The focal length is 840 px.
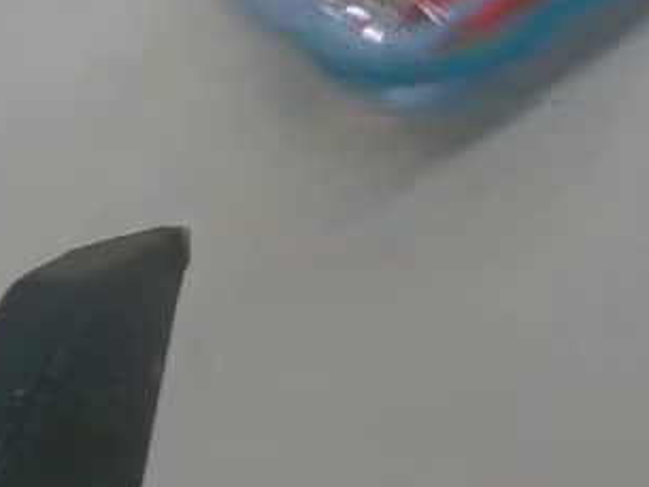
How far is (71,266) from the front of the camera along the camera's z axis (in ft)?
0.273

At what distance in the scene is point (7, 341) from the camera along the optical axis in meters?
0.072

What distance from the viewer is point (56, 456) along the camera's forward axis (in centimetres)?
6.9

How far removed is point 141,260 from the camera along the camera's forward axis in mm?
90

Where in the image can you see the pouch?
[396, 64]

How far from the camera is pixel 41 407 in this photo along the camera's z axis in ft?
0.219
